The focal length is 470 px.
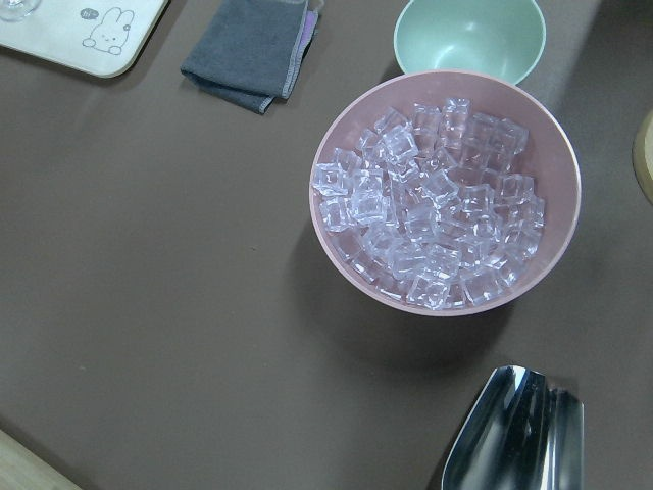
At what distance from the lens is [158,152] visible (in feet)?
1.706

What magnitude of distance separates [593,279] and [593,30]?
255 mm

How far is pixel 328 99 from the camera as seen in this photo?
19.73 inches

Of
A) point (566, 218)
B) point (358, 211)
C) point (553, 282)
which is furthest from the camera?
point (553, 282)

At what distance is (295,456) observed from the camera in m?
0.412

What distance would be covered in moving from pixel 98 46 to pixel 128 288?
1.017 ft

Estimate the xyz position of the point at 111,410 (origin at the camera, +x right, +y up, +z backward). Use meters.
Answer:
(-0.206, -0.160, -0.450)

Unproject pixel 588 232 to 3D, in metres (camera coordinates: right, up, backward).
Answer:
(0.232, 0.010, -0.420)

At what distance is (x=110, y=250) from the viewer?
497mm

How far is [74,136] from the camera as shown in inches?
21.50

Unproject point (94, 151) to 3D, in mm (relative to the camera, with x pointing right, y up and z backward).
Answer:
(-265, 104, -536)

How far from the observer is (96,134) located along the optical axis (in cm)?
54.2

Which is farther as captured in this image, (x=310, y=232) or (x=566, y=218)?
(x=310, y=232)

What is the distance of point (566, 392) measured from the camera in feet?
1.224

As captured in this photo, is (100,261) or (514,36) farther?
(100,261)

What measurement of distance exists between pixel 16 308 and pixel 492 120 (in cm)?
50.8

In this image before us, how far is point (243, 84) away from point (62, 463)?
16.49 inches

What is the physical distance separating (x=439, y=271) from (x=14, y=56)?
0.596m

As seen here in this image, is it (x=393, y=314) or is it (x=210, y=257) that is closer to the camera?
(x=393, y=314)

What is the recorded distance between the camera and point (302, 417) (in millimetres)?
420

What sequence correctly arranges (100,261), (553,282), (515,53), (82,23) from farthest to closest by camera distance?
(82,23) > (100,261) > (515,53) > (553,282)

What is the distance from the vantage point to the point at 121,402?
0.451 metres

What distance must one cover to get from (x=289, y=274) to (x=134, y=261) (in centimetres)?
16.7
